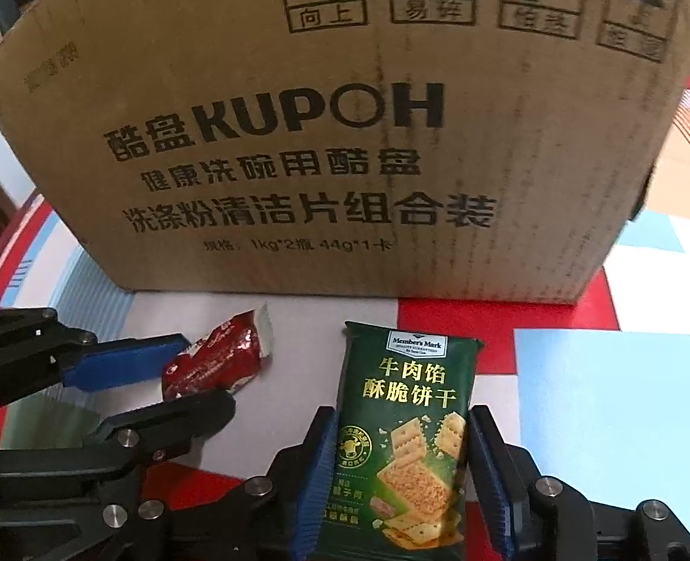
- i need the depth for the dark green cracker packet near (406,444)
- Depth: 0.104 metres.
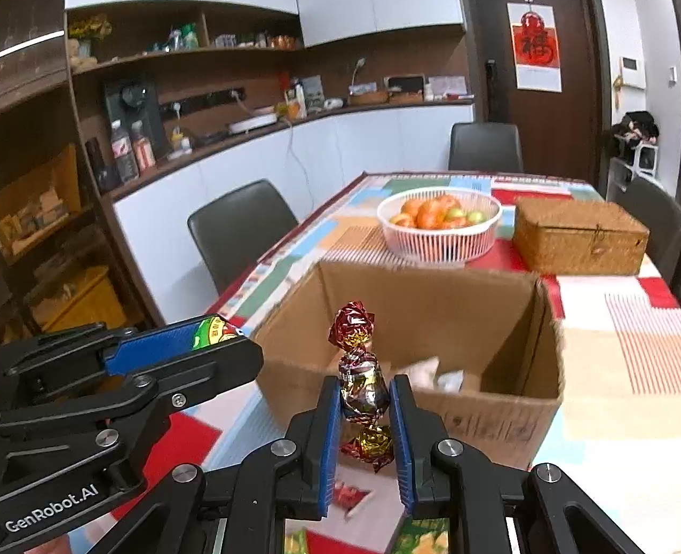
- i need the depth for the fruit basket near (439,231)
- Depth: 0.566 metres.
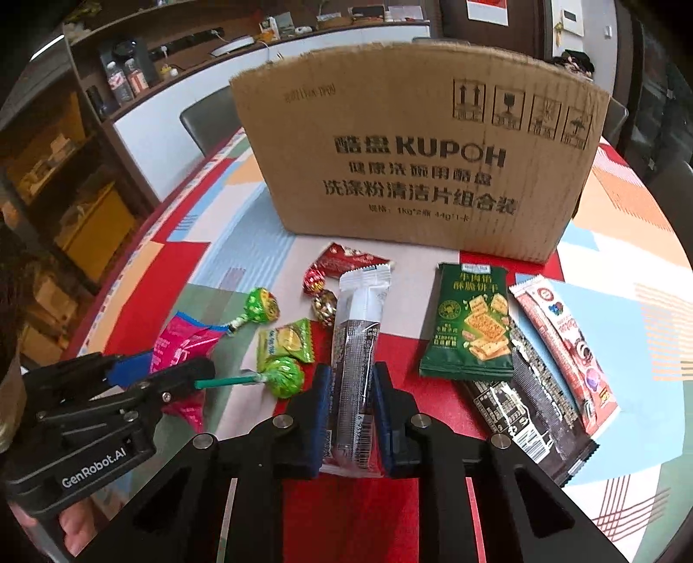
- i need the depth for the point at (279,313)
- Depth: 0.191 metres.
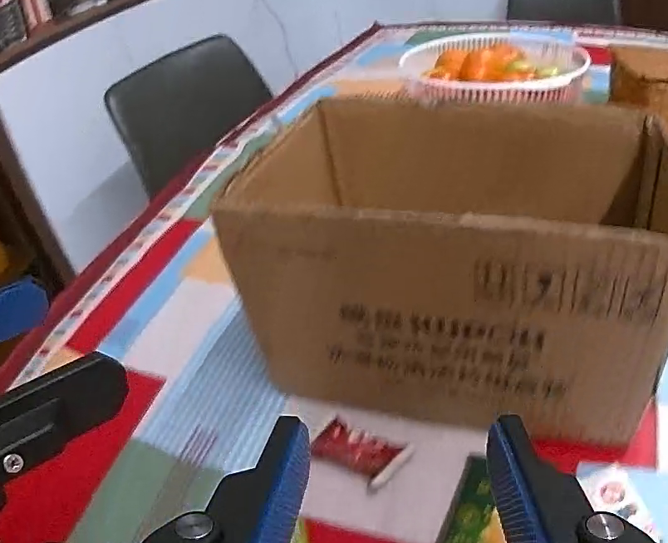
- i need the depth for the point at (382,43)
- Depth: 1.045 metres.
